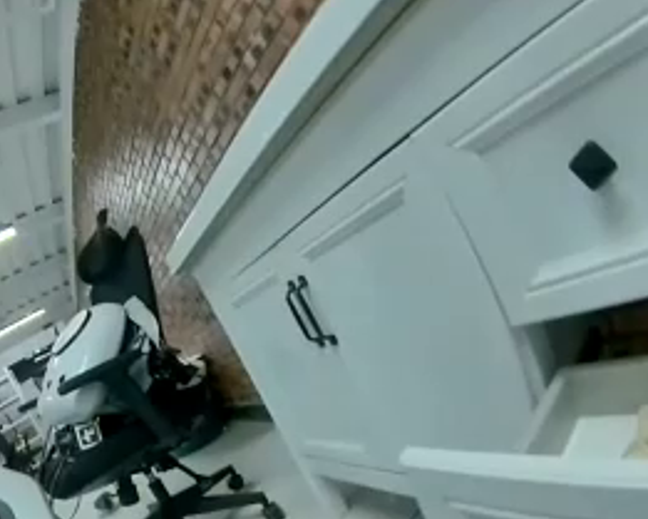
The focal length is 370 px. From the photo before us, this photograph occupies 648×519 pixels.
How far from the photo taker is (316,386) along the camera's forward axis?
27.18 inches

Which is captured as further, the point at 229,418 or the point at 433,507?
the point at 229,418

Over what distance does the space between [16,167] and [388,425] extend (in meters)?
3.708

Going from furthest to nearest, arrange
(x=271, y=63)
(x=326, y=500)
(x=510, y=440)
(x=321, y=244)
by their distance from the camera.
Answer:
1. (x=271, y=63)
2. (x=326, y=500)
3. (x=321, y=244)
4. (x=510, y=440)

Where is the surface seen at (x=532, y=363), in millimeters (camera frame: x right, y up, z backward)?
(227, -99, -391)

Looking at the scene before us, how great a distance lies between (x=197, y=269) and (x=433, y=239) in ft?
1.954

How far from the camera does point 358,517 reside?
31.45 inches

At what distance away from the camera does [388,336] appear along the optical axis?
0.527 meters

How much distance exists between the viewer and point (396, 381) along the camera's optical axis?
0.544 metres

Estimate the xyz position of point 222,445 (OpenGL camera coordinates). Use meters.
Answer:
(-0.506, -0.974, -1.757)

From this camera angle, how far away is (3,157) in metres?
2.505

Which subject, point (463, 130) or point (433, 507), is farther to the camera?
point (463, 130)

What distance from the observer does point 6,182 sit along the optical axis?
9.036 ft

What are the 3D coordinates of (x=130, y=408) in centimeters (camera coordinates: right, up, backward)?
(-47.8, -36.4, -80.0)

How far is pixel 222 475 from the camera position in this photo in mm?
1183

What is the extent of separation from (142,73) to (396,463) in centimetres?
181.4

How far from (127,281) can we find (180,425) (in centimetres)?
53.5

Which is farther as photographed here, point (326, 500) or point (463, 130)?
point (326, 500)

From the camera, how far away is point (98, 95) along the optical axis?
196.4 cm

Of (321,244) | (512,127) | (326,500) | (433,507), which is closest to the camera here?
(433,507)

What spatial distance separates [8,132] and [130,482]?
108.24 inches

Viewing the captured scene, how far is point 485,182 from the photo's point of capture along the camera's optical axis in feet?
1.228

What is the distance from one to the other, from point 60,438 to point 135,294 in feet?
1.684
